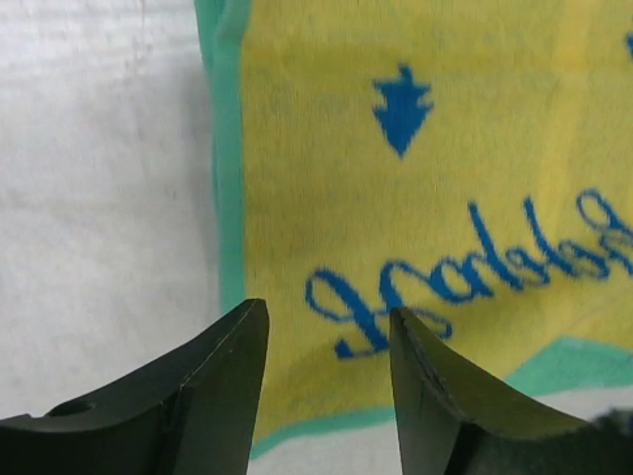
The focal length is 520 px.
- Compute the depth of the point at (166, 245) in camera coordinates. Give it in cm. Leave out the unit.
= 20.7
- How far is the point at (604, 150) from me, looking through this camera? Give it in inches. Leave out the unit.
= 9.1
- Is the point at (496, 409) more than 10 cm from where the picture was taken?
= no
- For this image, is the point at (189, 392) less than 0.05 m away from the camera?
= no
